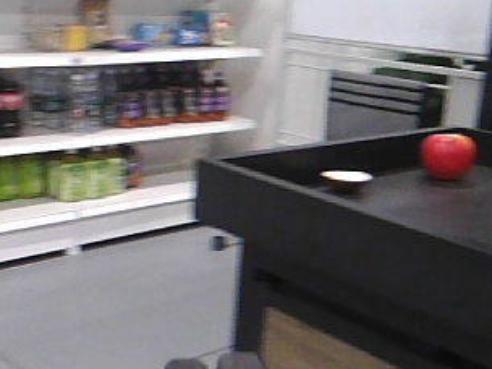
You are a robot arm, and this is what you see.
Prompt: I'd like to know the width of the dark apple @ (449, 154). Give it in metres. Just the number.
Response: 0.10

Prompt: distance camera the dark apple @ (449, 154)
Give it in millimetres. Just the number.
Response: 1445

